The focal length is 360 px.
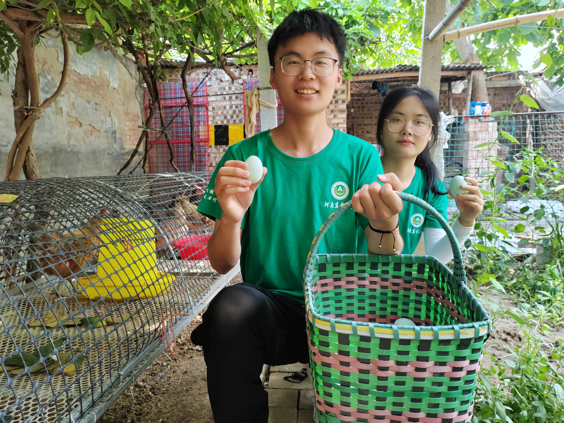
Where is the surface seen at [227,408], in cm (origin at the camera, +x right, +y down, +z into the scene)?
(-18, 63, 116)

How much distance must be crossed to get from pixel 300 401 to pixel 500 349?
1.55 metres

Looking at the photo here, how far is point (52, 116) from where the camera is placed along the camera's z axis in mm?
5434

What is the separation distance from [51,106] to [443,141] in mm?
5419

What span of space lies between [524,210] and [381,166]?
2748 mm

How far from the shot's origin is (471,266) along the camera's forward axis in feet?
12.5

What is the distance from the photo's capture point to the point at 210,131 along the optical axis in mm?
8211

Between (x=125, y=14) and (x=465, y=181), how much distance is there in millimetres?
2194

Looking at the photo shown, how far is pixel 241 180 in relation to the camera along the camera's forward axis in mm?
1070

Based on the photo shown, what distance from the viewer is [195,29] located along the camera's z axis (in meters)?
2.88

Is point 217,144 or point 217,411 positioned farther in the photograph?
point 217,144

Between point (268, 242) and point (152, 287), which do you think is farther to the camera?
point (152, 287)

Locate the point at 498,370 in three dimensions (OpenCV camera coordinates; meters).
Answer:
(1.21, 0.89, 2.02)

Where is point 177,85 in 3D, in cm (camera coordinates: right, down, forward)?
(-238, -286, 821)

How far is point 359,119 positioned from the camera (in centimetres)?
977

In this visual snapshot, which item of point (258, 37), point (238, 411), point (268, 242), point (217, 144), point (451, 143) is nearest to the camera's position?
point (238, 411)

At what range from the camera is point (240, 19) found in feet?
12.7

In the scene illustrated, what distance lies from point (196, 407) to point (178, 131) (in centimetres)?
732

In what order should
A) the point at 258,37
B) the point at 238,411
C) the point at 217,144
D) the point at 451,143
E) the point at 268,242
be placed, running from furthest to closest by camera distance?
the point at 217,144
the point at 451,143
the point at 258,37
the point at 268,242
the point at 238,411

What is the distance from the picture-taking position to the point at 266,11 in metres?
5.81

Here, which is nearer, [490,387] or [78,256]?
[490,387]

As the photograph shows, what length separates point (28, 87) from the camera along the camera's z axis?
9.87 ft

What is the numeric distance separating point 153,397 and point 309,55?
205 cm
